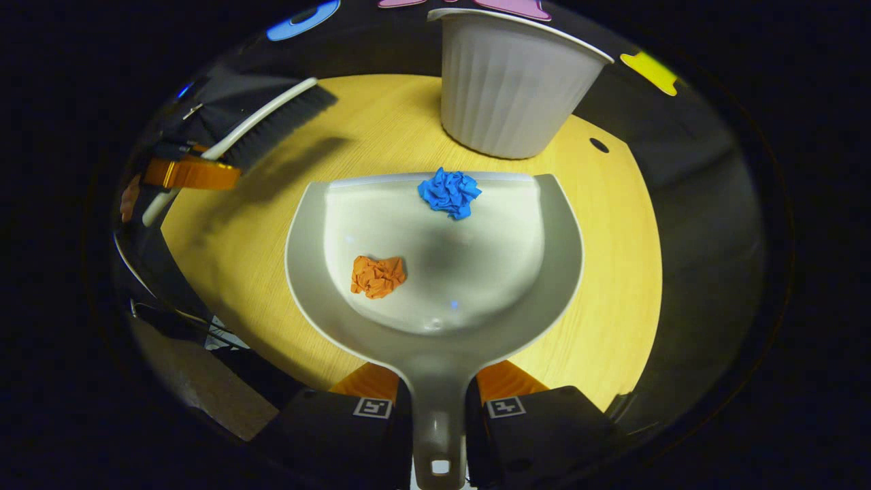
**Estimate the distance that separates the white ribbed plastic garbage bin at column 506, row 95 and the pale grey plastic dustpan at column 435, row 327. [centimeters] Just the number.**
26.1

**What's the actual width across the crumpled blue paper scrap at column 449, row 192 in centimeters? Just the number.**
4.3

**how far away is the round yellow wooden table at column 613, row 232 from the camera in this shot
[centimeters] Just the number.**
24.8

